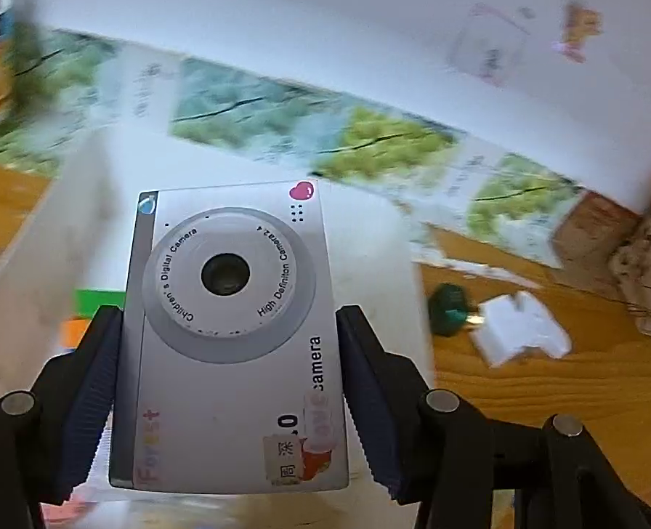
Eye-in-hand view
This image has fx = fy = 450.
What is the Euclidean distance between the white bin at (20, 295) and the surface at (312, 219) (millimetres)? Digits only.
188
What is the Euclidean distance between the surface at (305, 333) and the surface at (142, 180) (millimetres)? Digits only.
261
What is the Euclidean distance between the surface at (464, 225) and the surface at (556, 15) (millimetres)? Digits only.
268
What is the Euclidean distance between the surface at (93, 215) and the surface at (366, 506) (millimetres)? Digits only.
286
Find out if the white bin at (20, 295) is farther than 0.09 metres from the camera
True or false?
True.
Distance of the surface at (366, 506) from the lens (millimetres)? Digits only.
245
